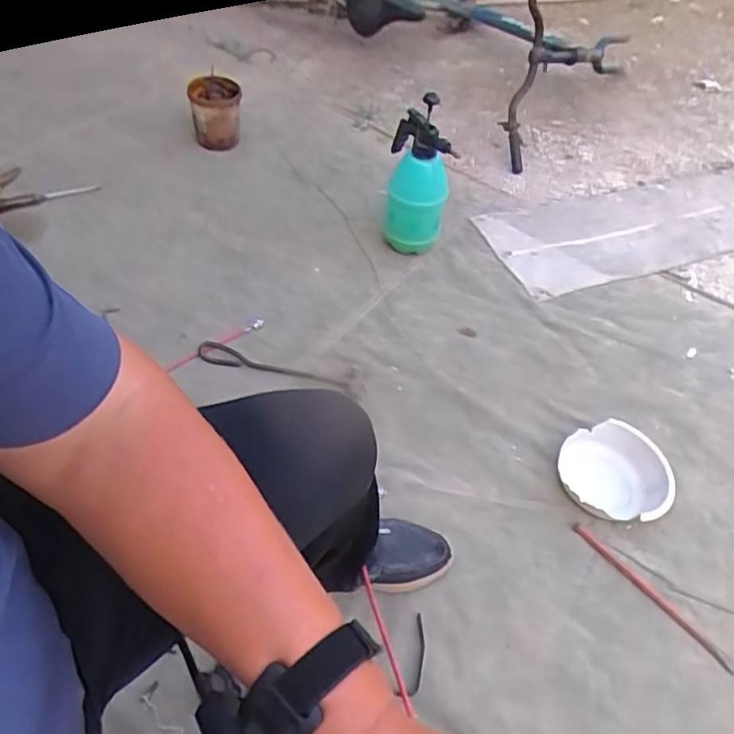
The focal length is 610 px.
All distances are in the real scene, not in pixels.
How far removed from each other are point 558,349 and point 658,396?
199mm

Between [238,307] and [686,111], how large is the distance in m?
1.36

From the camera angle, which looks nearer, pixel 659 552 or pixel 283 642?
pixel 283 642

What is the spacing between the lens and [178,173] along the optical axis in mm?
1417

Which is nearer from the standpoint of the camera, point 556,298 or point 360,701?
point 360,701

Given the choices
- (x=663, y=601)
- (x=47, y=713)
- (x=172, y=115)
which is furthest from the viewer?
(x=172, y=115)

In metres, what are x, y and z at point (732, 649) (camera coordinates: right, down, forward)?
(0.522, 0.404, 0.877)

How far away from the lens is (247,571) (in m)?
0.31

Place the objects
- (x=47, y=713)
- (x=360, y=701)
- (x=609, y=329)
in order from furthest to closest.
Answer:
(x=609, y=329) → (x=47, y=713) → (x=360, y=701)

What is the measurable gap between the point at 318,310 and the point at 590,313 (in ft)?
1.82

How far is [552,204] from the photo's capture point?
1.51 metres

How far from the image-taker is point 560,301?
1266 millimetres

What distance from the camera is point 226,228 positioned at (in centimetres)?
135.7

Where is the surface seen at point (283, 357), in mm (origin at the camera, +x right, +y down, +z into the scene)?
(-154, -18, 1124)

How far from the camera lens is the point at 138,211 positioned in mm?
1310

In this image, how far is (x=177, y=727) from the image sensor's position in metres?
0.75

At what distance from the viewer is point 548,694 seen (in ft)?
2.71

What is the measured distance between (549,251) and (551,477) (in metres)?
0.57

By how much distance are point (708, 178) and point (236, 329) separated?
123.2 cm

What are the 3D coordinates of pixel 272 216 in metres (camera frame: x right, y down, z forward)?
(-0.229, -0.367, 1.490)

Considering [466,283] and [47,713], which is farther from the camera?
[466,283]

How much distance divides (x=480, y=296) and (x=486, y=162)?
55.1 cm

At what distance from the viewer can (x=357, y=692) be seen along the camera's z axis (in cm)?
30.2
